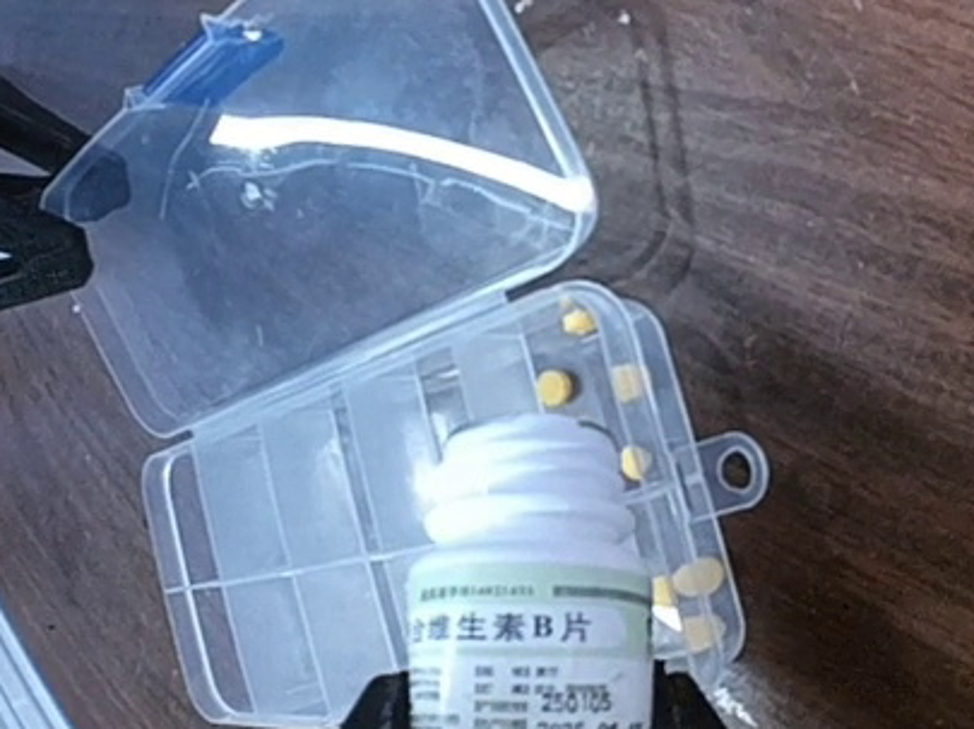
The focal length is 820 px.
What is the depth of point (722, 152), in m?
0.12
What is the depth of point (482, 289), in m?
0.14
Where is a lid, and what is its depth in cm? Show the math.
Position in the image: (349, 164)
Edge pixels: (222, 14), (388, 346)
Size in the image = √((388 - 222)² + (346 - 14)²) = 371 px
Physical size ≈ 6.7 cm
Distance from the camera = focal length · physical size / size in the image = 820 · 6.7 / 371 = 14.8 cm
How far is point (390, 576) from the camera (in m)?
0.14
